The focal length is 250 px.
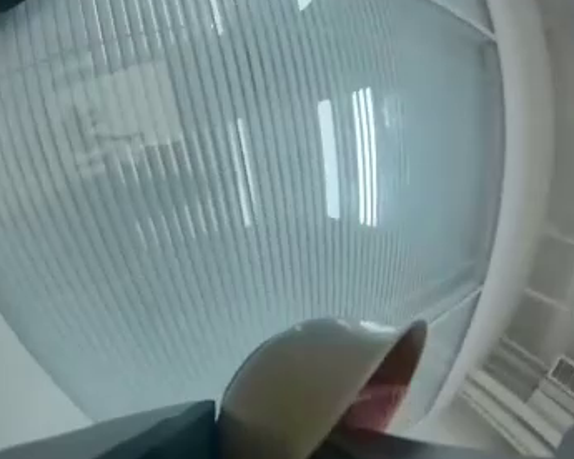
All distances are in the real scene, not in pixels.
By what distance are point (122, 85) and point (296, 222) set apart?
374mm

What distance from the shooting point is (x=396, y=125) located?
1.782 feet

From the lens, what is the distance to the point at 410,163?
586 mm

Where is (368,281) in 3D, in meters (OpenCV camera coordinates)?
(0.205, 0.124, 0.623)

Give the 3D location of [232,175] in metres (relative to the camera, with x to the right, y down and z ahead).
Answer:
(-0.088, -0.092, 0.415)

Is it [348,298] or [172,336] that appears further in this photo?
[348,298]

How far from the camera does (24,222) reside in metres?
0.270

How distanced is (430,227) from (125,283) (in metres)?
0.742

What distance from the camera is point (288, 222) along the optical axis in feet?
1.588

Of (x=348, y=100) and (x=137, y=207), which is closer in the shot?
(x=137, y=207)

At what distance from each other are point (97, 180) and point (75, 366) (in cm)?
37.8

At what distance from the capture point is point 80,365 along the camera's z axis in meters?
0.341

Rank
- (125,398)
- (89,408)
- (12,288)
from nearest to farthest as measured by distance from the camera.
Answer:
(12,288)
(89,408)
(125,398)

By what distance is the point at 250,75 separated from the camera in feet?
1.282

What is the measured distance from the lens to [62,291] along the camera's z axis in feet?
1.030

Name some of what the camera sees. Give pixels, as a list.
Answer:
- bowl [298, 393]

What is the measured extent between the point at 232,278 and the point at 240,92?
1.061 ft

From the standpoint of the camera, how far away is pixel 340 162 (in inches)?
19.73
